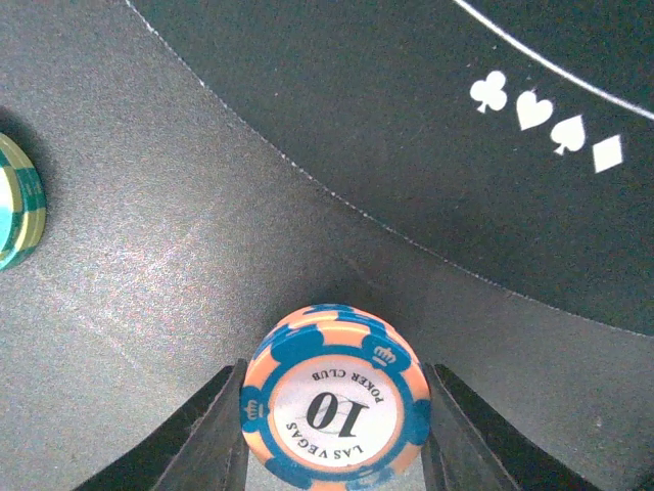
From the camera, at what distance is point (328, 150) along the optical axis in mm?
96

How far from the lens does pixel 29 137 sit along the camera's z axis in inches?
3.85

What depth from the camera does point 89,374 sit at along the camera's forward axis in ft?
0.364

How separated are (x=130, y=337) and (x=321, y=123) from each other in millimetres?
76

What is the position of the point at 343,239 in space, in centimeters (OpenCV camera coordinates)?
(0.5, -0.2, 10.2)

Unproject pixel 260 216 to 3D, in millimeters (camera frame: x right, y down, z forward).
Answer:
(-16, -8, 101)

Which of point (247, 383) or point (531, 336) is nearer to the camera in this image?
point (247, 383)

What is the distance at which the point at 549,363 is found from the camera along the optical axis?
0.109 metres

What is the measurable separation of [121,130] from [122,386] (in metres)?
0.070

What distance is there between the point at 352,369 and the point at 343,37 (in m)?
0.073

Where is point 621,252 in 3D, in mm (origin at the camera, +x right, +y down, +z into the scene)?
(76, 1, 100)

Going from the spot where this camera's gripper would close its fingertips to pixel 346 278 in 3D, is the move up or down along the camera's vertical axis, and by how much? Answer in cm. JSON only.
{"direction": "up", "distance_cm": 2.5}

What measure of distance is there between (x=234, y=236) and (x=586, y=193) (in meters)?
0.088

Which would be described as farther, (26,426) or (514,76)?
(26,426)

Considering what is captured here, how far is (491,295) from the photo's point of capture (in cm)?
10.5

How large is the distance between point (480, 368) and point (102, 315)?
0.341ft

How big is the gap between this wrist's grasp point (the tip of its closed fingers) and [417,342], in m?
0.027

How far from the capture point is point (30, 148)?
0.322 feet

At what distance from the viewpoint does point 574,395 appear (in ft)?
0.365

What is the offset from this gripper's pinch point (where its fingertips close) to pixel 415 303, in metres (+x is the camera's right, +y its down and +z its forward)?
(0.022, -0.018, 0.010)

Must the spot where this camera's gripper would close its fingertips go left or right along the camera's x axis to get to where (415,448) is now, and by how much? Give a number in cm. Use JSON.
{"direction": "right", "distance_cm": 1.7}

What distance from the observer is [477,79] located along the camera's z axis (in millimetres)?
92

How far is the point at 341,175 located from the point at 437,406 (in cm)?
5.5

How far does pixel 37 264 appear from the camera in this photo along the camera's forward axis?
10.4 cm

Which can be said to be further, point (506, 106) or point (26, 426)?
point (26, 426)
